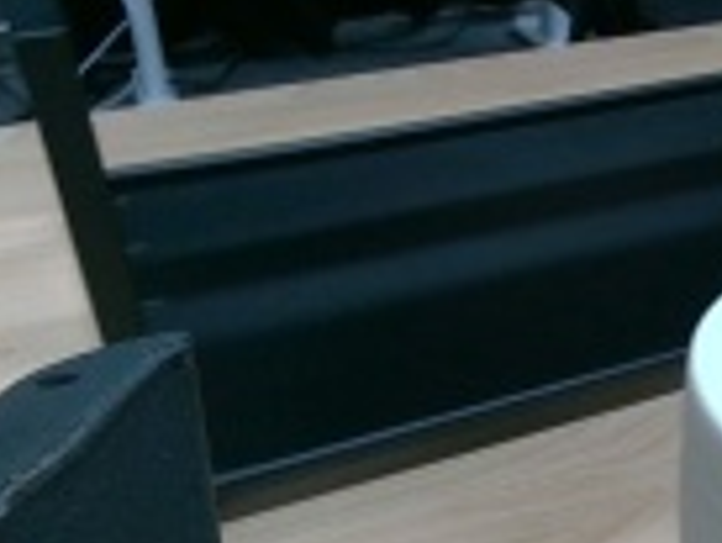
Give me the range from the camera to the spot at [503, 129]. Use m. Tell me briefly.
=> The spot at [503, 129] sits about 0.565 metres away.
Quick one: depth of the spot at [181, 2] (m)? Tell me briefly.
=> Close to 2.554 metres.
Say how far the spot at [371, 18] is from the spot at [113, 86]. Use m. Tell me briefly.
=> Around 0.571 metres, point to point.
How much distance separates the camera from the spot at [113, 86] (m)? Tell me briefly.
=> That's 2.386 metres.
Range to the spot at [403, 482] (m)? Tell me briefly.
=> 0.356 metres.
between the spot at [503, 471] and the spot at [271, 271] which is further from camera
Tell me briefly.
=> It would be the spot at [271, 271].
